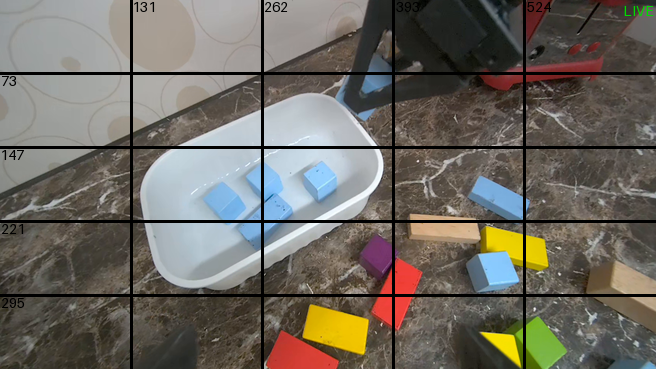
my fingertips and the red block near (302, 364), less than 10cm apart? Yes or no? no
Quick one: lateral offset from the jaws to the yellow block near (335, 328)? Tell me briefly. Best guess: 0.9cm right.
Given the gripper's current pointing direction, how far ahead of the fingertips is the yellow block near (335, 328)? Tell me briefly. It's 10.2cm.
